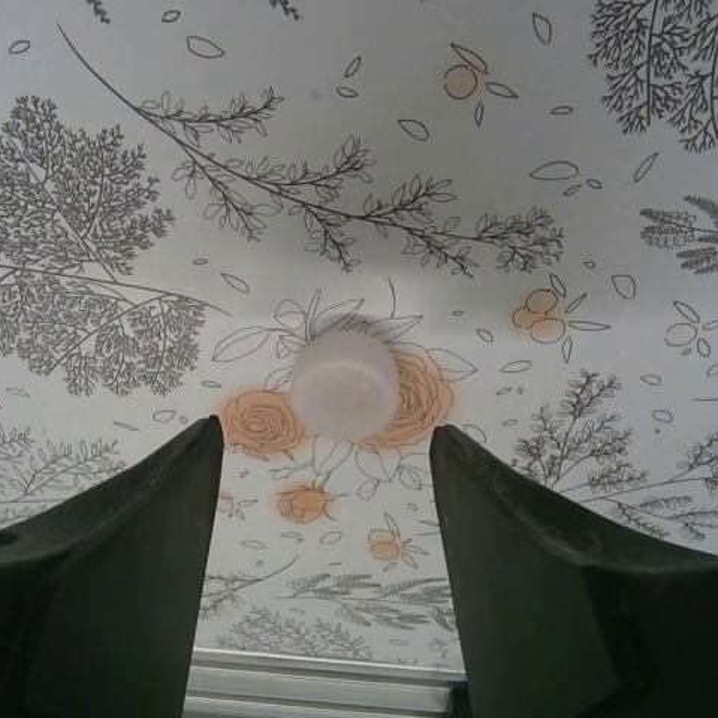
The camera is 0.147 m above the tabletop.
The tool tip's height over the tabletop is 0.034 m.
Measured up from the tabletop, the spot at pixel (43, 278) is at 0.000 m.
